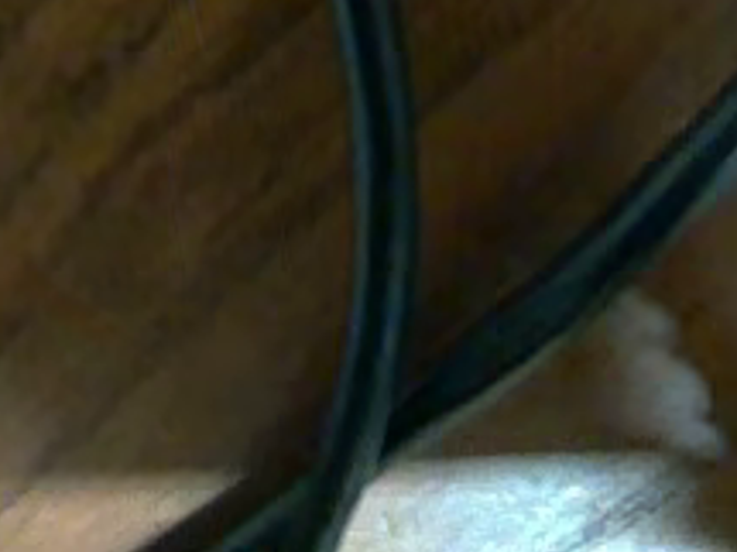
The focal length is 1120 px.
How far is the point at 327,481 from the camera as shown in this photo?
0.10 metres

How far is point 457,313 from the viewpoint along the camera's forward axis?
9.1 centimetres

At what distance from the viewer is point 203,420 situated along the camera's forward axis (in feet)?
0.31

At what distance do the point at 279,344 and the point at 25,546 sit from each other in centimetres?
3.1

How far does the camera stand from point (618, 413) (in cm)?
9.5

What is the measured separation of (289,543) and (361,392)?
0.056 ft

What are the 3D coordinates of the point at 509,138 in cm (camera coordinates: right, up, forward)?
(1.1, 1.0, 8.4)

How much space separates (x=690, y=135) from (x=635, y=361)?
20 millimetres

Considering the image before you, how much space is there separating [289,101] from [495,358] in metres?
0.03

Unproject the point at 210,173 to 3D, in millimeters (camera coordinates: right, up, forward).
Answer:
(-12, 8, 85)

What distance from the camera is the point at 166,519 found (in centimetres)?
10.0

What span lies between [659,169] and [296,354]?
0.107 ft

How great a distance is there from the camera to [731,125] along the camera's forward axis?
82mm

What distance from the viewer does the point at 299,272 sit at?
89 mm

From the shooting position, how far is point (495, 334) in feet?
0.30

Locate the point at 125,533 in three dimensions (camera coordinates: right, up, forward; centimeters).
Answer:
(-2.2, -2.3, 10.0)

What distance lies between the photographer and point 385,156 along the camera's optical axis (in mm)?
83

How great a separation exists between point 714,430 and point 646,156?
0.087 ft
